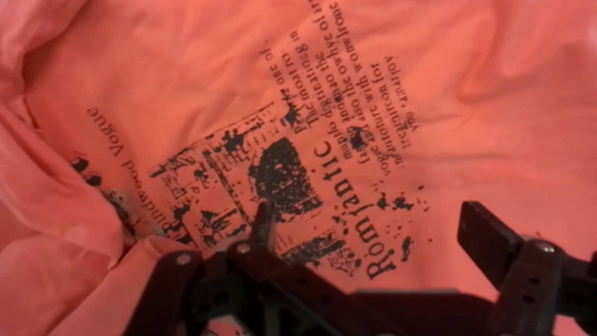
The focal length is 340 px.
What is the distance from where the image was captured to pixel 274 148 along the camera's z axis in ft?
0.690

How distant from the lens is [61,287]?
0.210m

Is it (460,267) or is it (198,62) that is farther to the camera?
(460,267)

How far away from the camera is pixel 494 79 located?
205mm

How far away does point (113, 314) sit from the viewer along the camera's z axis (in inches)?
7.89

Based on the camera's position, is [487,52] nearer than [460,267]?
Yes

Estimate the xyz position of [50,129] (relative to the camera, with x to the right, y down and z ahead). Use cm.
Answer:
(-14.7, -2.4, 20.2)

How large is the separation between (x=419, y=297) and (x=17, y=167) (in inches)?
8.10

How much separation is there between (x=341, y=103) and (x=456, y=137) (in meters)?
0.078

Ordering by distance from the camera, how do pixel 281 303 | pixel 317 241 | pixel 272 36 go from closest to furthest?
pixel 281 303 < pixel 272 36 < pixel 317 241

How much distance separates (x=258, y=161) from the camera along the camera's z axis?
21.3 centimetres

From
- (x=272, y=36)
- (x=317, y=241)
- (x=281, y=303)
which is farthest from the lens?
(x=317, y=241)

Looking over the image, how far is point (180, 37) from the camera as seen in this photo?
18.9cm

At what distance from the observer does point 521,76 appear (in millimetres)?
205

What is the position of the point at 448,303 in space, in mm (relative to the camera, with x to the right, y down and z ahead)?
(40, 36, 91)

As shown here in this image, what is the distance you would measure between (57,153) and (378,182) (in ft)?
0.642

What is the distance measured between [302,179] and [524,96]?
0.145m

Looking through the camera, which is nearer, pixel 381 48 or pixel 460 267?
pixel 381 48

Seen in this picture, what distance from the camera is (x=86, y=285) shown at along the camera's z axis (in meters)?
0.210

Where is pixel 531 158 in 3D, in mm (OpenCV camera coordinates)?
(151, -7, 222)

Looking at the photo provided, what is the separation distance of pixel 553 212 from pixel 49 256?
328 millimetres

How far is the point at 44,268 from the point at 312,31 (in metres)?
0.213

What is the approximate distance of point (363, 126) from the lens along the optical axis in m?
0.209
